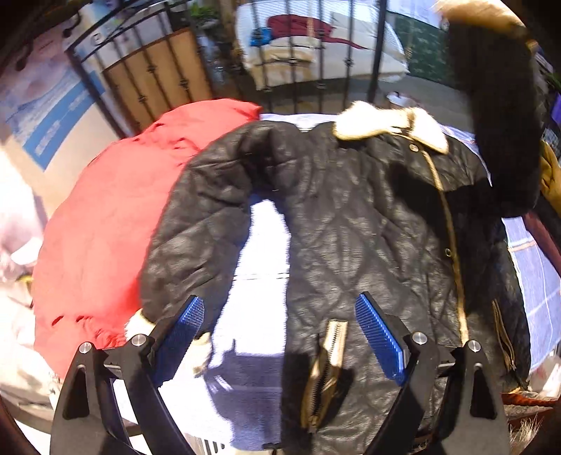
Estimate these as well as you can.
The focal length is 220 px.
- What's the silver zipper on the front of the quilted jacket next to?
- The zipper on the quilted jacket's front is gold-toned, not silver, and it runs down beside the diamond-stitched panel.
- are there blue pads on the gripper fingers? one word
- Yes
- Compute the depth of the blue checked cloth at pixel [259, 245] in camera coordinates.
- 0.319 m
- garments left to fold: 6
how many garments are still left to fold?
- 6 garments
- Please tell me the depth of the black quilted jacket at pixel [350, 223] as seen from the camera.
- 0.276 m
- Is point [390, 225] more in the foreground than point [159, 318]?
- no
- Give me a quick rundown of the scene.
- A dark quilted jacket with a cream fleece collar is laid out on a light blue and white cloth, with a puffy red item to its left. Dark metal railings run across the back with more fabric behind them. Two black gripper fingers with blue pads reach in from the bottom.
